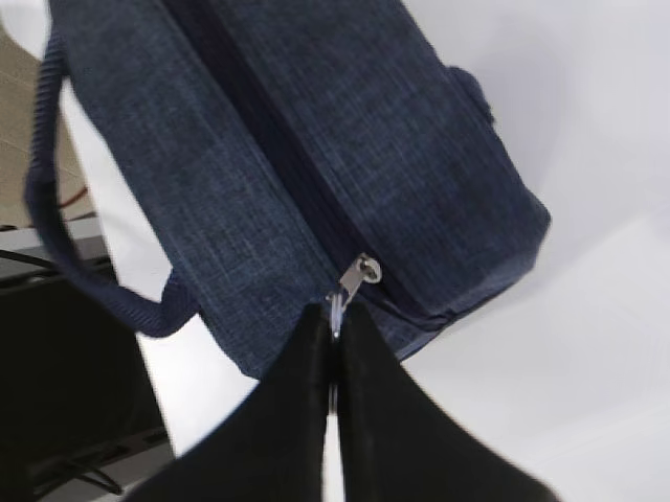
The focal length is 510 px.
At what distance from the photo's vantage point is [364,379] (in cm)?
8.5

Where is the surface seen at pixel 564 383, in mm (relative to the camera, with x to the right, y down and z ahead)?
(149, 99, 338)

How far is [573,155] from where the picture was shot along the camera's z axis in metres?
0.345

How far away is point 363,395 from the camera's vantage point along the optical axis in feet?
0.263

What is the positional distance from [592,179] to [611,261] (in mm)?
56

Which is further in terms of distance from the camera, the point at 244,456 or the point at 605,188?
the point at 605,188

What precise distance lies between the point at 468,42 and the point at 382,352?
0.317m

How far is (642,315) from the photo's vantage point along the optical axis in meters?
0.334

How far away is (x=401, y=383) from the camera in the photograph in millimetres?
84

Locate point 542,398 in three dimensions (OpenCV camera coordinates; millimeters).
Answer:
(135, 110, 339)

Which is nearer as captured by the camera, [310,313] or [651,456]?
[310,313]

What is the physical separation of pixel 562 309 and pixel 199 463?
325 millimetres

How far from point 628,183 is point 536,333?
115mm

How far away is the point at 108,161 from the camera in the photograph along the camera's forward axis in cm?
39.3

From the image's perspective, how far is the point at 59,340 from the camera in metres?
0.633

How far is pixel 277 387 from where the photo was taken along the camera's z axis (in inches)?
3.24

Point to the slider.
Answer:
(361, 273)

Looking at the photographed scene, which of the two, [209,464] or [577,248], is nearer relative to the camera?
[209,464]
